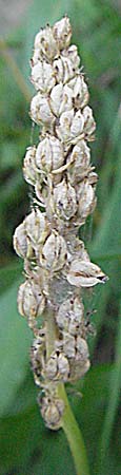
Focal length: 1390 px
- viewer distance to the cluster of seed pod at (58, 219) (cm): 25.8
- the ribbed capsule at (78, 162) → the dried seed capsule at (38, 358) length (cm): 4.4
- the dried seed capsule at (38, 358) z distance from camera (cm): 27.7
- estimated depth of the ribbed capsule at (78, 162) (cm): 25.5
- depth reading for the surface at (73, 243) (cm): 26.2
